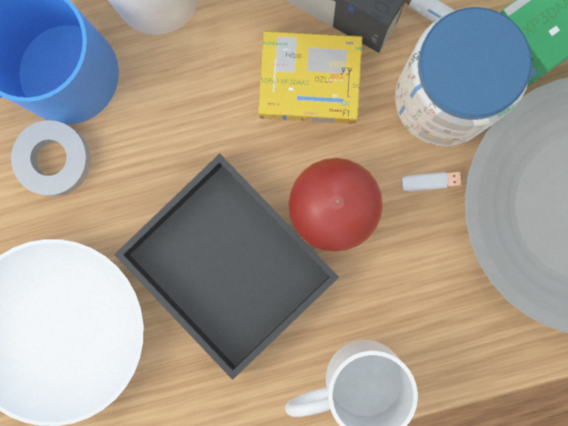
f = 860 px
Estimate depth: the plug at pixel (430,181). Close to 75.1 cm.
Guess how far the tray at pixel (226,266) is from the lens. The depth is 75.8 cm.
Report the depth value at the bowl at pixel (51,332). Somewhere near 75.8 cm.
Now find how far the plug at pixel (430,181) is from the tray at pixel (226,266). roughly 19.4 cm
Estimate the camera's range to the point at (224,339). It's roughly 75.5 cm from the lens.
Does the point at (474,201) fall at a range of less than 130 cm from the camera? yes
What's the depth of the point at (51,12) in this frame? Its depth is about 73.1 cm.
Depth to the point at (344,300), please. 75.7 cm, roughly.
